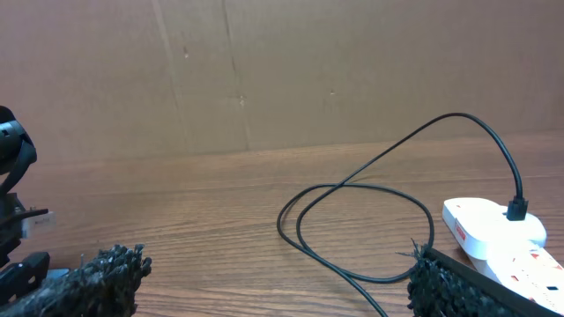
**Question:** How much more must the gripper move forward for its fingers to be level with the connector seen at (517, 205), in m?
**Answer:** 0.168

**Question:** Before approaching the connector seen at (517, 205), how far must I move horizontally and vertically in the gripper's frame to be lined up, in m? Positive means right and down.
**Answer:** [+0.238, +0.091]

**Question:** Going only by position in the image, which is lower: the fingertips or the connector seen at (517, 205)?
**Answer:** the fingertips

